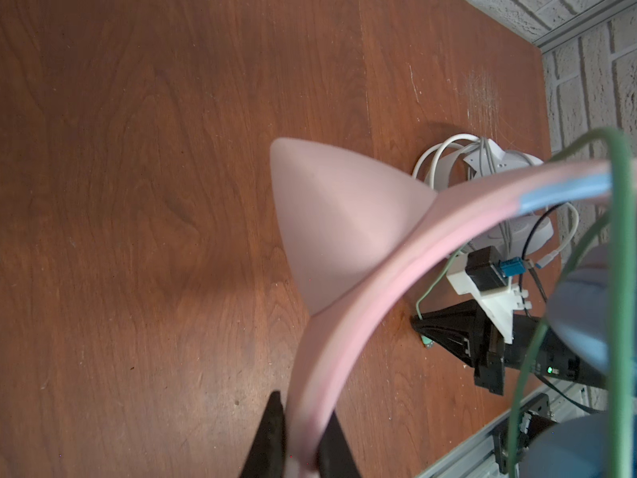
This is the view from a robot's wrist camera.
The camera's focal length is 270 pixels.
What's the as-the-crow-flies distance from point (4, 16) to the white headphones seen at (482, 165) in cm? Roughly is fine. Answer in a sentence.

The distance of point (4, 16) from the white headphones seen at (482, 165) is about 54 centimetres.

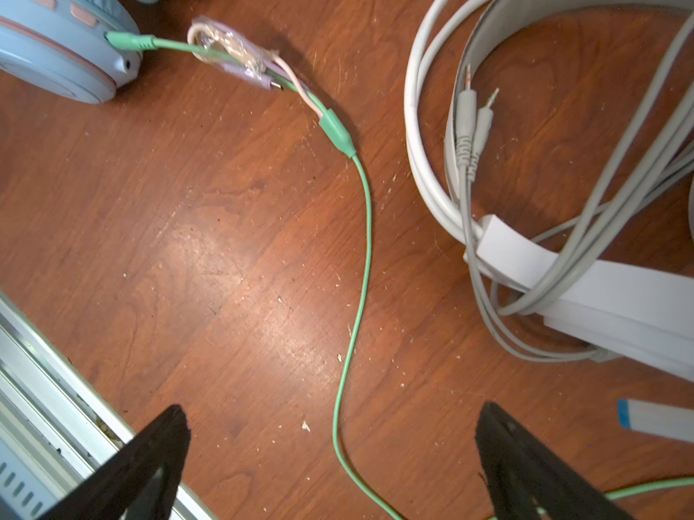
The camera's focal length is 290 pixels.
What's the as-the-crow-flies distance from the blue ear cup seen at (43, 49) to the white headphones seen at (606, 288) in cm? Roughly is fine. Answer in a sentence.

The distance of the blue ear cup seen at (43, 49) from the white headphones seen at (606, 288) is about 29 centimetres.

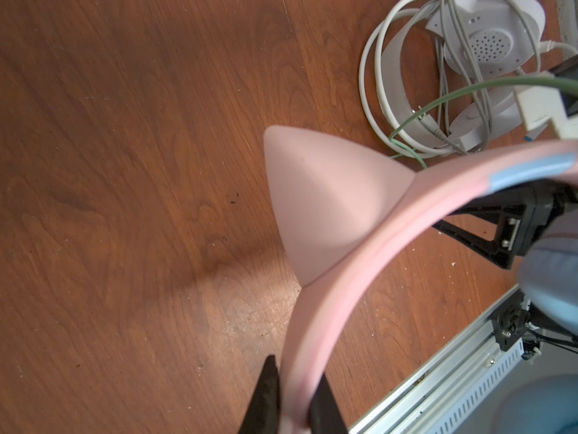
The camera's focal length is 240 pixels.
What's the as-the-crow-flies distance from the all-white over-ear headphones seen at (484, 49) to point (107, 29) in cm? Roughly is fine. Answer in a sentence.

The distance of the all-white over-ear headphones seen at (484, 49) from point (107, 29) is about 41 centimetres.

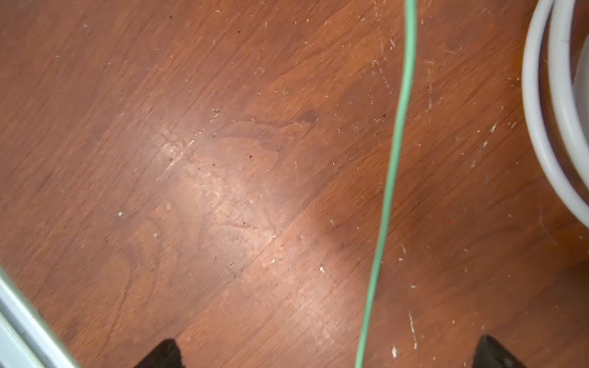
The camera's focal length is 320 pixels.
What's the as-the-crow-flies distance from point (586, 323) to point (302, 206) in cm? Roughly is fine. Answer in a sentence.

The distance of point (586, 323) from point (302, 206) is about 15 centimetres.

